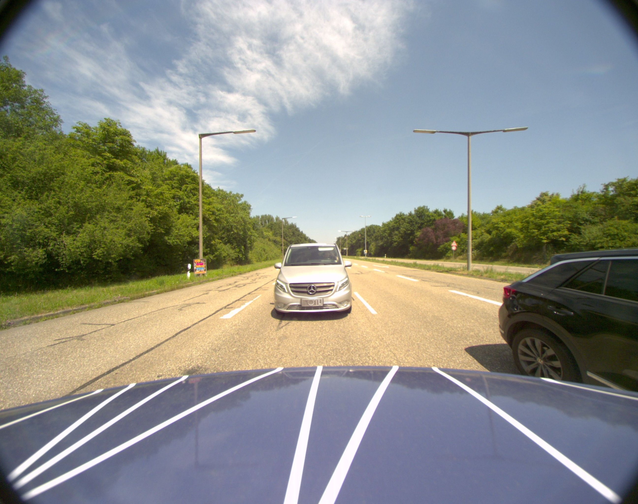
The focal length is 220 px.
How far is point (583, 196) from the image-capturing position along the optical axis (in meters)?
27.7

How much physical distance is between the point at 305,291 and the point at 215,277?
37.1ft

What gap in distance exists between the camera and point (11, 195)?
27.8ft

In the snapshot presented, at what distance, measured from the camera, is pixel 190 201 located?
1939 centimetres

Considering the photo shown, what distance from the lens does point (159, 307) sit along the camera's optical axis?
7.34m

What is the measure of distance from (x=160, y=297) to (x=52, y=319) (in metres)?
3.26

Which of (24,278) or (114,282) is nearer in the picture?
(24,278)

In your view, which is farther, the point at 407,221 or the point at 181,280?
the point at 407,221

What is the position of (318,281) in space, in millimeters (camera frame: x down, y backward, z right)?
(615, -5028, -29)

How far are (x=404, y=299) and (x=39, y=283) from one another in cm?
1604

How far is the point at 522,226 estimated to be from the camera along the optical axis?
2494 centimetres

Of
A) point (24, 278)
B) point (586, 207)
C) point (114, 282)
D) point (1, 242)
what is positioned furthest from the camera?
point (586, 207)

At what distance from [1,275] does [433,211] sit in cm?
5480

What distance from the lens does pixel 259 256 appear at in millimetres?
43919

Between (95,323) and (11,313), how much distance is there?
262 centimetres

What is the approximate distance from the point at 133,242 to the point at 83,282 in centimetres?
385

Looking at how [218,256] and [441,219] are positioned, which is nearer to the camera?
[218,256]

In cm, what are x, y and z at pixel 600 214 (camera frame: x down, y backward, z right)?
(-391, -2204, 2760)

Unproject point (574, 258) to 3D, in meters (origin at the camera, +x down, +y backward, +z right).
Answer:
(0.42, -21.57, 24.52)

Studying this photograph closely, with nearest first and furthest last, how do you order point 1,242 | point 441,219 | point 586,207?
point 1,242
point 586,207
point 441,219

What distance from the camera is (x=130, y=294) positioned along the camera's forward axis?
8.47 metres

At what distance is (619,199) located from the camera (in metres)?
20.5

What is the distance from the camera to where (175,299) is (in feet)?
28.3
